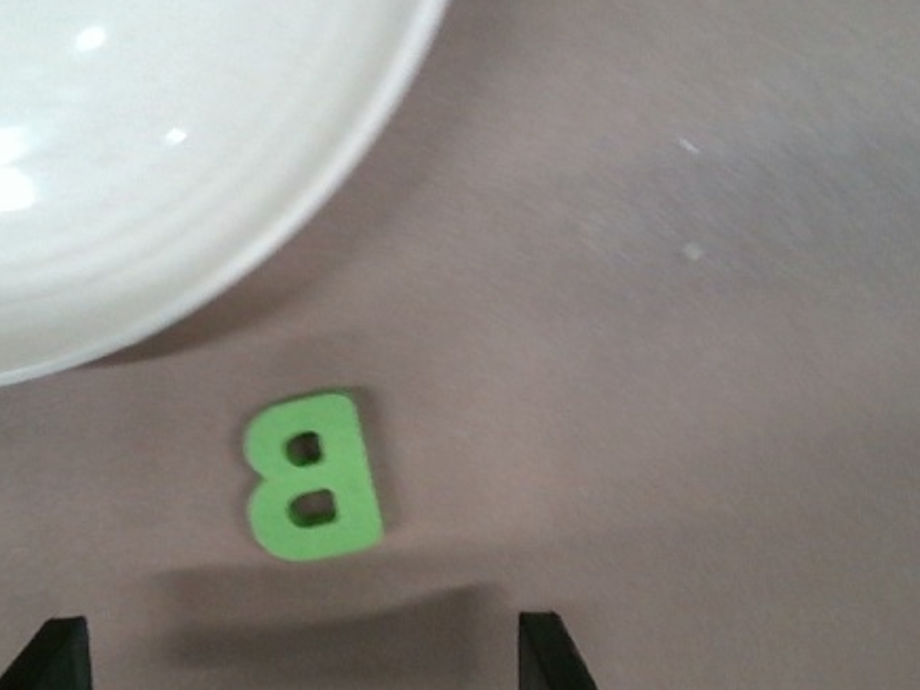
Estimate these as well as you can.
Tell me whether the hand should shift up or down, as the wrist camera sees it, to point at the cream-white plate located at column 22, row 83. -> Up, in the image.
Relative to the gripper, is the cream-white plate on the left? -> Yes.
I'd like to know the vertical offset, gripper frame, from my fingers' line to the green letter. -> About 2.6 cm up.
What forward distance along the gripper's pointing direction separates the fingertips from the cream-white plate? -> The cream-white plate is 0.6 cm ahead.
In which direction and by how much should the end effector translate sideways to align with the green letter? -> 0.2 cm to the right, more or less.
